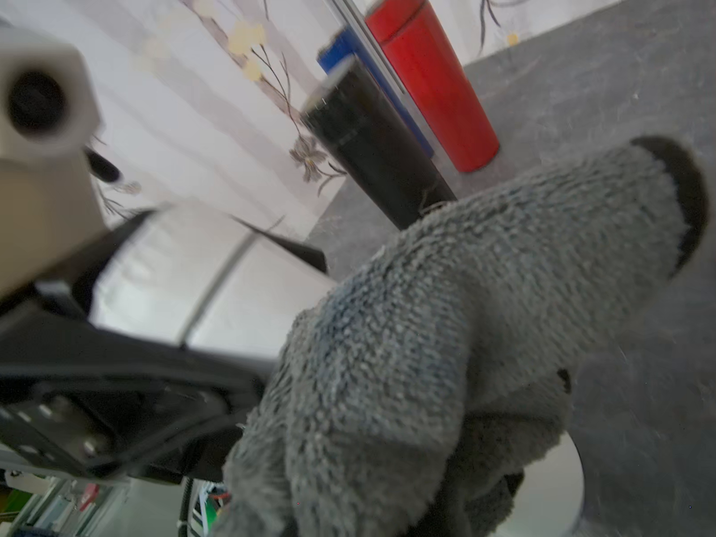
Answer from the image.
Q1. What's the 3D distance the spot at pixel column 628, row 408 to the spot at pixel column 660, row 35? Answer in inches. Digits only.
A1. 15.9

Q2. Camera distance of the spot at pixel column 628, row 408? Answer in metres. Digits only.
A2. 0.193

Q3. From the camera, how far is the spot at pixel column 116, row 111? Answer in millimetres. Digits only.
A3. 535

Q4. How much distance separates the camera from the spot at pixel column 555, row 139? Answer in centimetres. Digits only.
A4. 35.4

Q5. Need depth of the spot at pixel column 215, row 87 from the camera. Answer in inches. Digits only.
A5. 23.6

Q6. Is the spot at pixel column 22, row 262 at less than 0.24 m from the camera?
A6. yep

